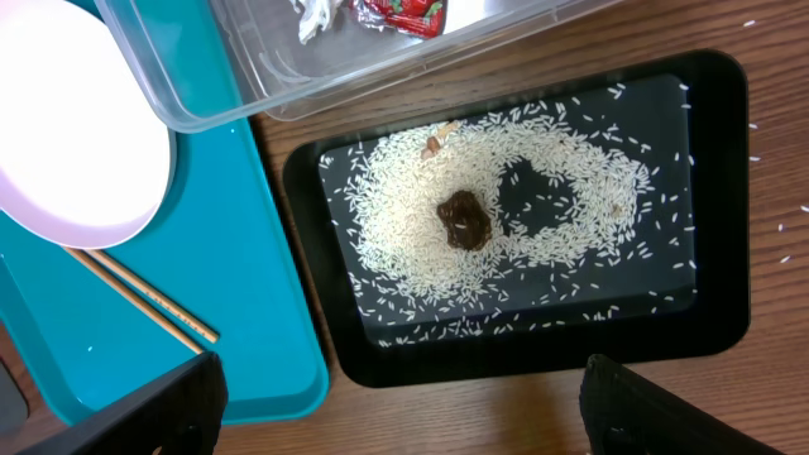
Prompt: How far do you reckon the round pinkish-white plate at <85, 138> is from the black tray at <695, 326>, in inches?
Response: 18.9 in

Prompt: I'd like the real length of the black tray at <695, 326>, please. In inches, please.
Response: 11.3 in

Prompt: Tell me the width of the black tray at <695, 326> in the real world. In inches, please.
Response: 7.8 in

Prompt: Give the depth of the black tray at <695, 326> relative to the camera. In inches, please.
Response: 11.3 in

